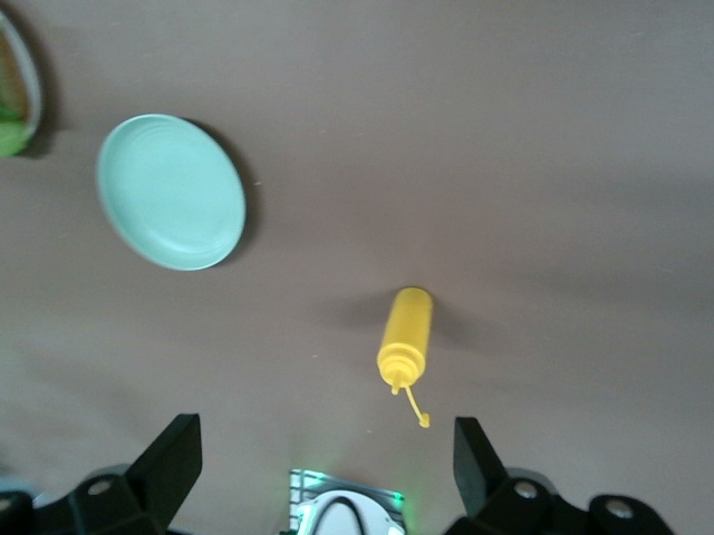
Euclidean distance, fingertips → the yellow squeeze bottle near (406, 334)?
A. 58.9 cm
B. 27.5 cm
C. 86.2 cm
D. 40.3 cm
B. 27.5 cm
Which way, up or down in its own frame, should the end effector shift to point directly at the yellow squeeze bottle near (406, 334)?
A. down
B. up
A. down
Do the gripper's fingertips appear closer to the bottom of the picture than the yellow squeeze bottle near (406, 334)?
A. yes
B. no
A. yes
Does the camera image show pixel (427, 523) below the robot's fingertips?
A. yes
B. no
A. yes
